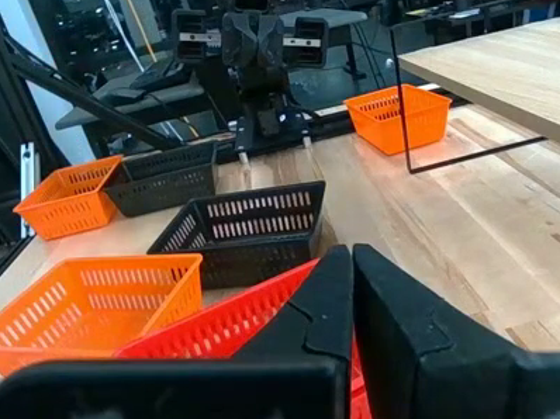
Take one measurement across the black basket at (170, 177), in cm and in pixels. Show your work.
Physical span ≈ 15.5 cm
Edge pixels: (107, 193), (214, 168)
Span in the image = sqrt((214 - 107)^2 + (193 - 168)^2) = 110 px
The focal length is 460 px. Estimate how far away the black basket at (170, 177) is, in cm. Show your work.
Depth = focal length * physical span / span in the image = 460 * 15.5 / 110 = 64.8 cm
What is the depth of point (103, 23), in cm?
318.2
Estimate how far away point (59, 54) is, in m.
3.177
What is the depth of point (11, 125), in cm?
73.2
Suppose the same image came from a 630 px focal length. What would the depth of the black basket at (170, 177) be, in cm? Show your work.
Depth = focal length * physical span / span in the image = 630 * 15.5 / 110 = 88.8 cm
